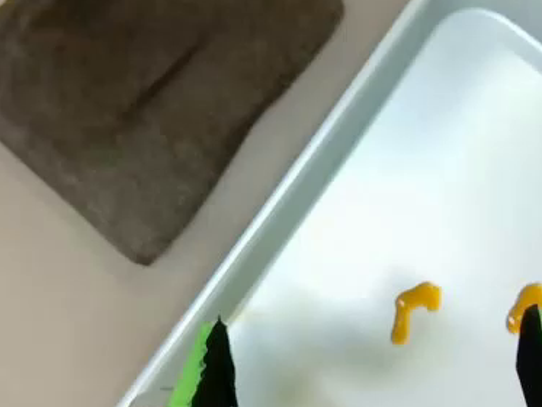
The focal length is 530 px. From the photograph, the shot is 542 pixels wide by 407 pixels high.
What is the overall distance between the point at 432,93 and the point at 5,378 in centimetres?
26.1

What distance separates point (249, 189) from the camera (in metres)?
0.247

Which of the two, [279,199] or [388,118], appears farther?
[388,118]

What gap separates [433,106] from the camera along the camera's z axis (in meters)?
0.250

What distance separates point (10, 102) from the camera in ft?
0.787

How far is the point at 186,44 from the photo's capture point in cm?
24.7

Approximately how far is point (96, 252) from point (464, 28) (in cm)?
21.8

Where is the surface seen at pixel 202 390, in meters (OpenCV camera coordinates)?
(-0.014, 0.039, 0.106)

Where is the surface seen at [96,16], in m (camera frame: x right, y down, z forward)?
(-0.088, -0.094, 0.247)

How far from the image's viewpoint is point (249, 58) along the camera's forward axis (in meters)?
0.247

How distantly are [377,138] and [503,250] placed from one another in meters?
0.084

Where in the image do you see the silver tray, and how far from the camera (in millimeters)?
[496,159], 247 millimeters

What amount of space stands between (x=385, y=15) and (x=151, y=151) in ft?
0.446

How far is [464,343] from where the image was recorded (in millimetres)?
238

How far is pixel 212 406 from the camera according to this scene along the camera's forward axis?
11.1 cm

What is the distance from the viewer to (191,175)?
0.788ft
